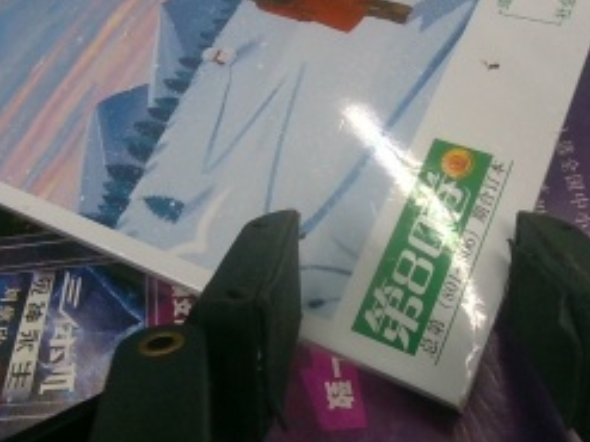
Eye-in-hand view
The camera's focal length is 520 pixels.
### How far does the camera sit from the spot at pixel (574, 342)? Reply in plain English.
In this image, the depth of the spot at pixel (574, 342) is roughly 6.7 cm.

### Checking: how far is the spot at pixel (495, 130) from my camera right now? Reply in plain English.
Looking through the camera, the spot at pixel (495, 130) is about 9.9 cm away.

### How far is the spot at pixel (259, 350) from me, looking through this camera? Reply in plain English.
The camera is separated from the spot at pixel (259, 350) by 7.0 cm.

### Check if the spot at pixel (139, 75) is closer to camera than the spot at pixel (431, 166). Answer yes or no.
No.

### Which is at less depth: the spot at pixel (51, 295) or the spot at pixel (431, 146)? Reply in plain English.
Checking the spot at pixel (51, 295) against the spot at pixel (431, 146), the one with less depth is the spot at pixel (431, 146).

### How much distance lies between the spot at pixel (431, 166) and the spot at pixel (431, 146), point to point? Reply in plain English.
Going straight from the spot at pixel (431, 166) to the spot at pixel (431, 146) covers 0.5 cm.

